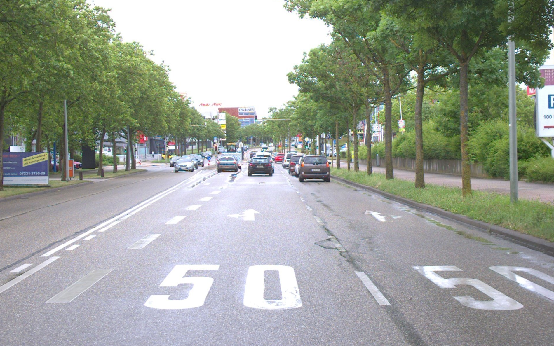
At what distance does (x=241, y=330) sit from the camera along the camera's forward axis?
8.66 m

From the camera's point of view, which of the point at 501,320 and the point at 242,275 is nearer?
the point at 501,320

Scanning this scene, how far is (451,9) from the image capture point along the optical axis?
1648 centimetres

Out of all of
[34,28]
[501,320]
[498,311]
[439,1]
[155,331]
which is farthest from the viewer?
[34,28]

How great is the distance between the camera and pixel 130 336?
8.39 m

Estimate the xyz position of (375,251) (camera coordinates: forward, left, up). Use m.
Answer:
(16.06, -1.58, -1.25)

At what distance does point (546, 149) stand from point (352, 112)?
2369 cm

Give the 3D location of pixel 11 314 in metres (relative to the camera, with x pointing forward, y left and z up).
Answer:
(9.66, 2.57, -1.35)

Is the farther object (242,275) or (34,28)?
(34,28)

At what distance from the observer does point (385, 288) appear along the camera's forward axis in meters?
11.5

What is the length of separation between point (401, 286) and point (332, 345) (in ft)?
13.5

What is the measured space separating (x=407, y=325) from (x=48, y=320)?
3278 millimetres

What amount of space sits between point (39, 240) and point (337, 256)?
5.97 m

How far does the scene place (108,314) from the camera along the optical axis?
9584 mm

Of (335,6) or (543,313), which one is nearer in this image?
(543,313)

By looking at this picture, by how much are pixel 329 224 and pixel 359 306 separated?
1151cm

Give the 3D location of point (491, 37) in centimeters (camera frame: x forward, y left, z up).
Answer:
(2671, -574, 361)

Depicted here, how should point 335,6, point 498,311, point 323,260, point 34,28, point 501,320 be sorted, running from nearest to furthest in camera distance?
point 501,320 < point 498,311 < point 323,260 < point 34,28 < point 335,6

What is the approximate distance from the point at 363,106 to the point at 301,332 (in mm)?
53130

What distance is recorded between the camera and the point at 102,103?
7122 centimetres

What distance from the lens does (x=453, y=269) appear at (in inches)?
524

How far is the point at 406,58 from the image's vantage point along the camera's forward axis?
135 ft

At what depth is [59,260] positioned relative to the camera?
558 inches
